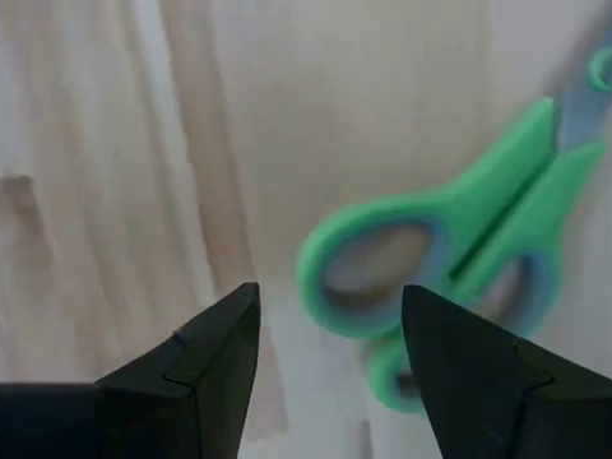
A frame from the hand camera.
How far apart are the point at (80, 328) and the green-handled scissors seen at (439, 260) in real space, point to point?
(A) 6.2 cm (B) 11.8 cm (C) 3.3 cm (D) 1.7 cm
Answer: B
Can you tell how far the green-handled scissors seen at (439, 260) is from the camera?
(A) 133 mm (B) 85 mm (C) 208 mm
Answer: A
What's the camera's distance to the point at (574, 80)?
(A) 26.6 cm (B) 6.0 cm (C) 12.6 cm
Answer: C
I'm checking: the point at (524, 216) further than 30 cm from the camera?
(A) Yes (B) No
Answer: B
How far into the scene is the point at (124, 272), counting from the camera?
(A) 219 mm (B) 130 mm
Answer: B
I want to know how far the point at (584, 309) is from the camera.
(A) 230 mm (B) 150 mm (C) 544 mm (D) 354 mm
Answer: B
